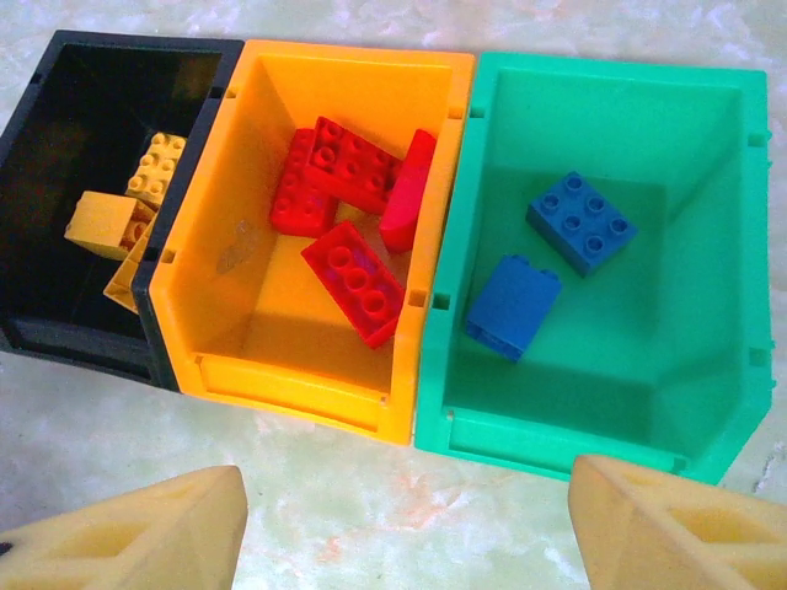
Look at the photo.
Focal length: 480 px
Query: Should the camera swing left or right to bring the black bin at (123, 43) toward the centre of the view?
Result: left
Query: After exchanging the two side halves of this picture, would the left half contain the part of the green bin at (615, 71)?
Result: yes
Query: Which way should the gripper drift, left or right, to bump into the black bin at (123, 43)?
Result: left
